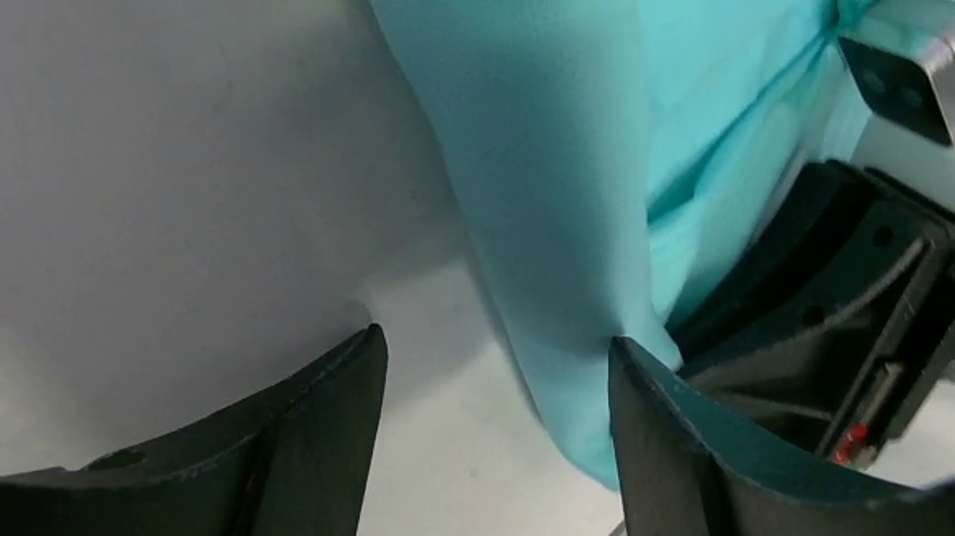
Projected onto the approach axis, the distance from the fingertips to the fabric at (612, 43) comes to 29 mm.
From the hand's current position, the fabric is to the right.
